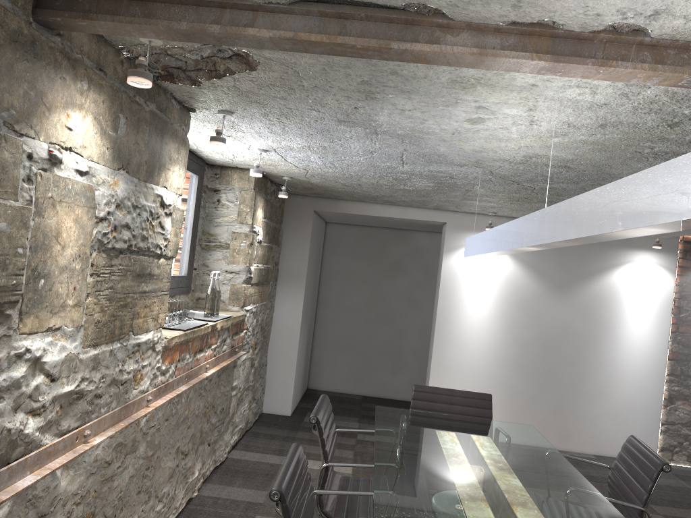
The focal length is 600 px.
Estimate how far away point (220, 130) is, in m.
2.747
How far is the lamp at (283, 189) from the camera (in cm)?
469.6
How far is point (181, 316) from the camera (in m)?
3.402
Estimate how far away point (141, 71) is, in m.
1.839
